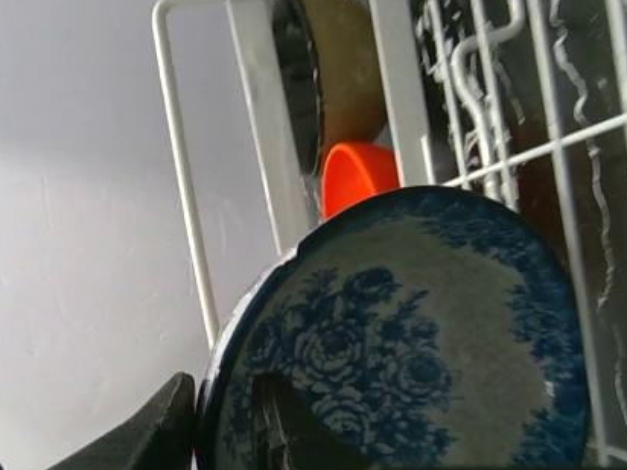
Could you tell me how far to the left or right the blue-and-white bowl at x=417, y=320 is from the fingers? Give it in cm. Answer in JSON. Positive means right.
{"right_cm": 5.5}

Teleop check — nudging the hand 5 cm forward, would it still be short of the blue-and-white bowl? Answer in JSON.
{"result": false}

